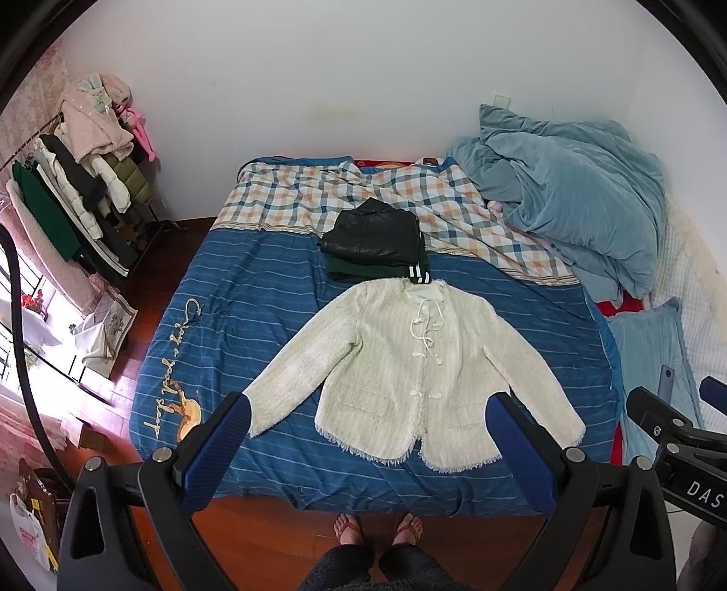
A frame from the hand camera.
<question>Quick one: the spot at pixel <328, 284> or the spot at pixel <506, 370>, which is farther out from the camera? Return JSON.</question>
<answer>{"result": "spot at pixel <328, 284>"}</answer>
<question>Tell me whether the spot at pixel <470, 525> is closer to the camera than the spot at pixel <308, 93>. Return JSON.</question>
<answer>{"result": true}</answer>
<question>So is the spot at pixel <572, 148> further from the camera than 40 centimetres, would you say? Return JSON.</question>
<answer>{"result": true}</answer>
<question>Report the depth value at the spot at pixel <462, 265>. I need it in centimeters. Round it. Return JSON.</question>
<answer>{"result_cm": 96}</answer>
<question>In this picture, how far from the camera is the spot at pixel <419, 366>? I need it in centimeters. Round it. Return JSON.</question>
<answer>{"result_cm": 74}</answer>
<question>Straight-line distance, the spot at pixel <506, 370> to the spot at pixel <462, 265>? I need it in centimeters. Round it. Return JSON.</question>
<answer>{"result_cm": 40}</answer>
